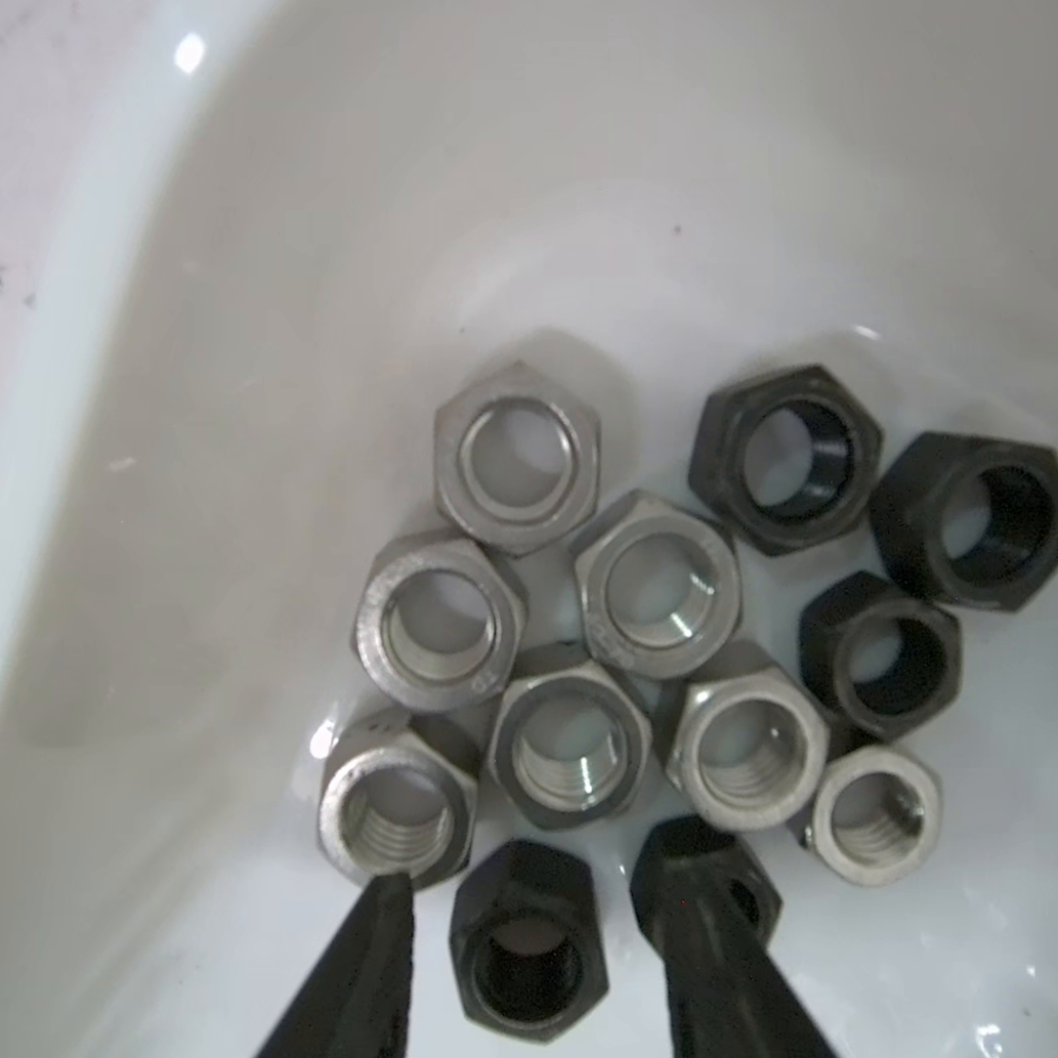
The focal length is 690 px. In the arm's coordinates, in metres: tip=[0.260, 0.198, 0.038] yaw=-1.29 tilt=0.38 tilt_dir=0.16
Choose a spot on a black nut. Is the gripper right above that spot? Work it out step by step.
Black nut: pixel (530, 941)
Spot straight below the gripper: (531, 846)
Error right in the picture ≈ 0.000 m
Error up in the picture ≈ -0.017 m
Picture right, in the arm's axes = (cos(yaw), sin(yaw)) = (cos(-1.29), sin(-1.29)) = (0.277, -0.961)
Picture up, in the arm's axes = (-sin(yaw), cos(yaw)) = (0.961, 0.277)
Move = error right * picture right + error up * picture up = 0.000 * (0.277, -0.961) + (-0.017) * (0.961, 0.277) = (-0.016, -0.005) m
Target = tip + move = (0.260, 0.198) + (-0.016, -0.005) = (0.244, 0.193) m
Length of the move = sqrt((-0.016)^2 + (-0.005)^2) = 0.017 m
Lined up (within 0.02 m)? 0.017 < 0.02, so yes
